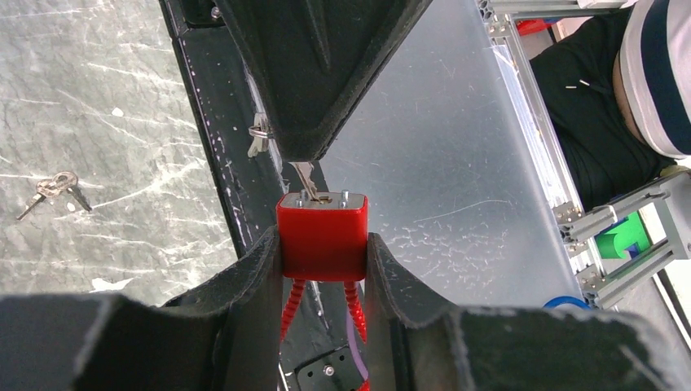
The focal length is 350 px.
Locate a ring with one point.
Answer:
(54, 188)

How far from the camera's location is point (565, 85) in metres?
0.739

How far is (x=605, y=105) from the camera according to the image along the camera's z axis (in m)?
0.728

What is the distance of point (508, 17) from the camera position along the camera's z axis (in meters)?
0.637

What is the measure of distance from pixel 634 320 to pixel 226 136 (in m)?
0.417

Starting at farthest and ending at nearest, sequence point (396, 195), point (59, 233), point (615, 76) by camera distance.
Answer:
point (615, 76), point (396, 195), point (59, 233)

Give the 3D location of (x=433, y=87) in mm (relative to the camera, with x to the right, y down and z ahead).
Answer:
(138, -171, 545)

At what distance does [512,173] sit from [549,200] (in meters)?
0.096

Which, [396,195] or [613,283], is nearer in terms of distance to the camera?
[396,195]

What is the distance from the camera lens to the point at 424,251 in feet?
1.578

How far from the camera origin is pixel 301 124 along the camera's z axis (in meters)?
0.110

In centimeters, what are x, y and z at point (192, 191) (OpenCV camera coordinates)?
(-16.6, -0.6, 38.3)

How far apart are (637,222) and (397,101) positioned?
1.854 feet

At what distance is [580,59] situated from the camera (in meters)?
0.759

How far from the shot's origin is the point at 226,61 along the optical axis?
0.421 m

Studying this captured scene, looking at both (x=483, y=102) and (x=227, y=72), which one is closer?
(x=227, y=72)

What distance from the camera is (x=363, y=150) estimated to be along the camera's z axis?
47.2cm

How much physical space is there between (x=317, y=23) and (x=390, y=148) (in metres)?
0.408
